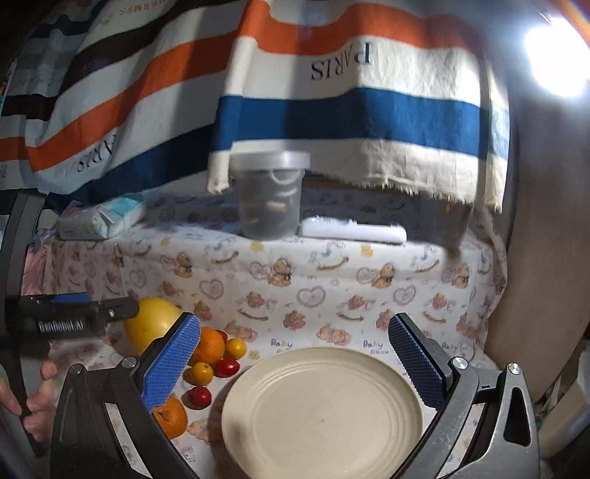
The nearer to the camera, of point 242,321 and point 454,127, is point 454,127.
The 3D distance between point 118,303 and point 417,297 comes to 13.8in.
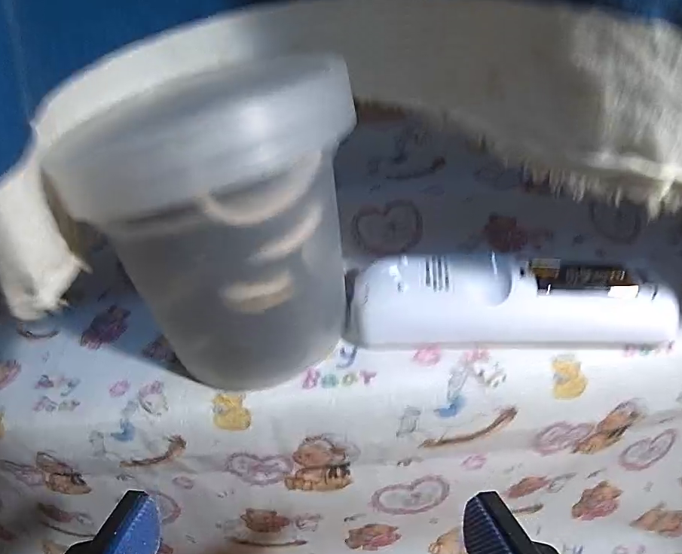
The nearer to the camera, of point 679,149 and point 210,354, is point 679,149.
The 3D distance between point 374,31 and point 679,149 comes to 4.4in.
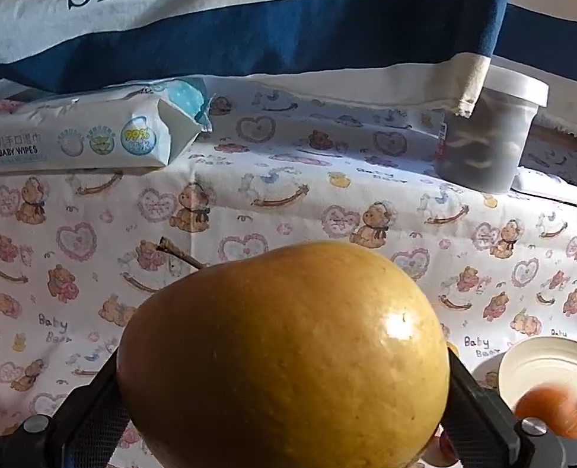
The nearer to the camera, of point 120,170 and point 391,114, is point 120,170.
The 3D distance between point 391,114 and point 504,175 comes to 6.3in.
